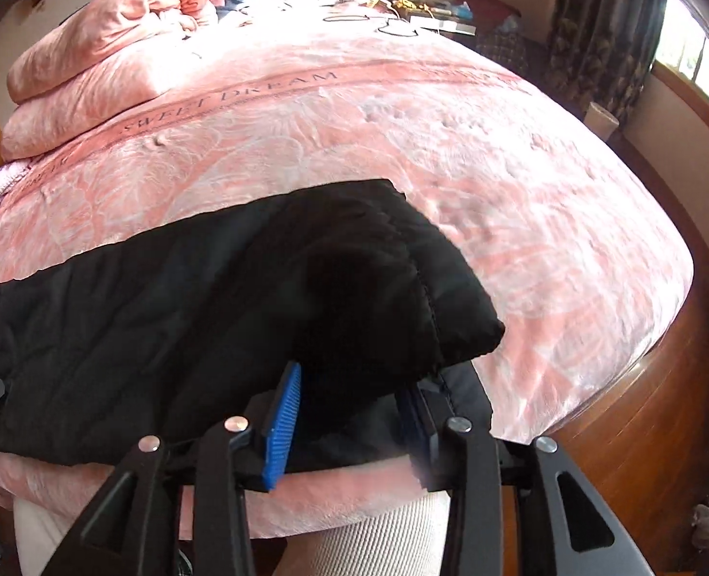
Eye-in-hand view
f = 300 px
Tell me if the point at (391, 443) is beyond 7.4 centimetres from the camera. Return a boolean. true
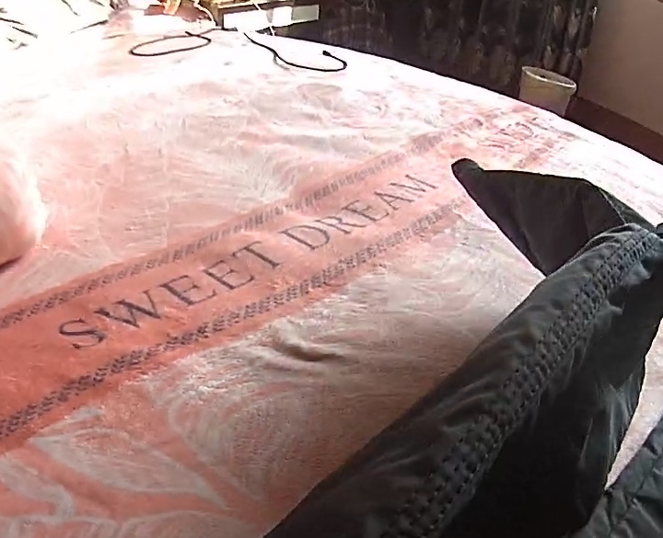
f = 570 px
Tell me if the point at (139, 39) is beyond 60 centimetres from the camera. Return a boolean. true
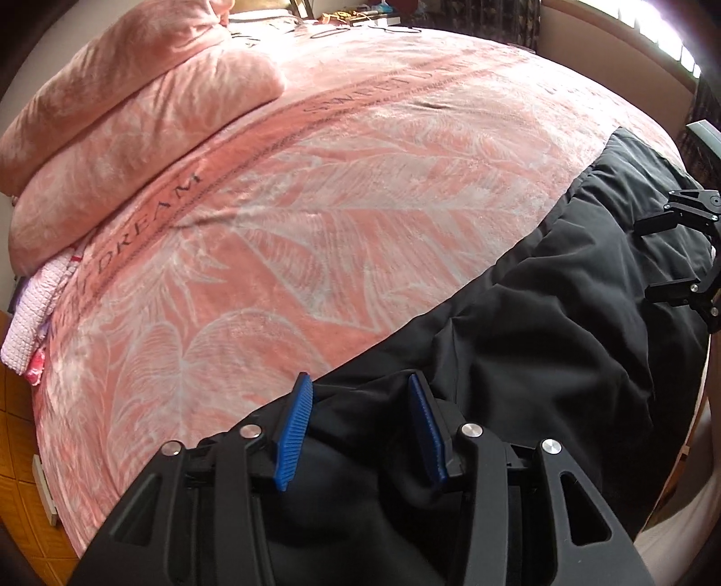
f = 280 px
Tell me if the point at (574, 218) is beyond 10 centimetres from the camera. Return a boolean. true
